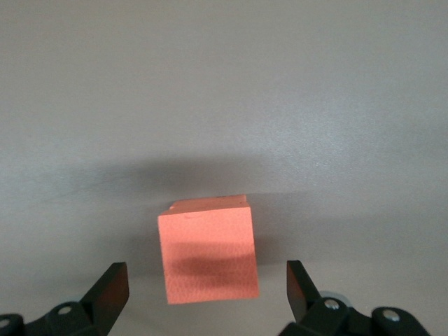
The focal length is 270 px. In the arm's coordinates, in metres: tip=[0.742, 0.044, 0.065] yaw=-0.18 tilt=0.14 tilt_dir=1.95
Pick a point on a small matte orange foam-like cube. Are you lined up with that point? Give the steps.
Small matte orange foam-like cube: at (206, 232)
Going straight down, the gripper lands at: (209, 263)
Offset right in the picture ≈ -0.002 m
Offset up in the picture ≈ 0.019 m
Picture right, in the arm's axes = (cos(yaw), sin(yaw)) = (cos(-0.18), sin(-0.18)) = (0.984, -0.179)
Picture up, in the arm's axes = (-sin(yaw), cos(yaw)) = (0.179, 0.984)
Move = offset right * picture right + offset up * picture up = -0.002 * (0.984, -0.179) + 0.019 * (0.179, 0.984) = (0.001, 0.019) m
New position = tip + move = (0.742, 0.044) + (0.001, 0.019) = (0.743, 0.063) m
Length of the move = sqrt(0.001^2 + 0.019^2) = 0.019 m
Lined up (within 0.02 m)? 0.019 < 0.02, so yes
